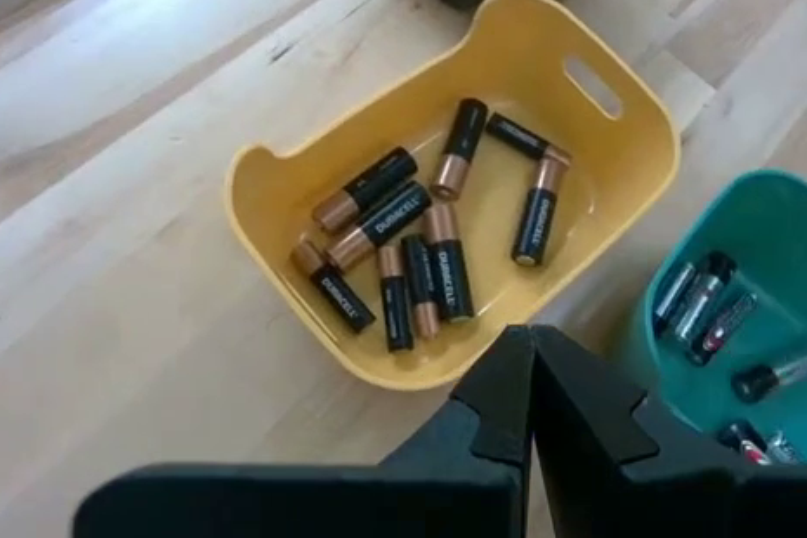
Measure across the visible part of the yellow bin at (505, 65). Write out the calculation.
Real size ≈ 11.1 cm
Edge pixels: (383, 93), (551, 297)
Apparent size = √((551 − 383)² + (297 − 93)²) = 264 px
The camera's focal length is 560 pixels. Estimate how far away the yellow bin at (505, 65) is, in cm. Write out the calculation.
Depth = focal length × real size ÷ apparent size = 560 × 11.1 ÷ 264 = 23.5 cm
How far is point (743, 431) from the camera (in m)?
0.241
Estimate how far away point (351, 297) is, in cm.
22.6
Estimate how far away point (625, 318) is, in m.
0.253
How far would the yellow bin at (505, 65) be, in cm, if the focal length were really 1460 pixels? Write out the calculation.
Depth = focal length × real size ÷ apparent size = 1460 × 11.1 ÷ 264 = 61.4 cm
